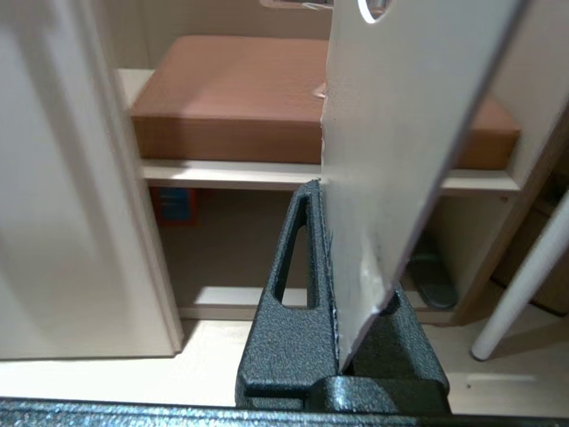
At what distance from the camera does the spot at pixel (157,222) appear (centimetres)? Close to 104.5 cm.
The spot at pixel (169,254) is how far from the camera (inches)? About 38.9 in.
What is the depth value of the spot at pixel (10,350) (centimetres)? It's about 80.4 cm away.
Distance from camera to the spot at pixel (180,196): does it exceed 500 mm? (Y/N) Y.
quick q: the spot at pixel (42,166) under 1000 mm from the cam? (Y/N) Y.
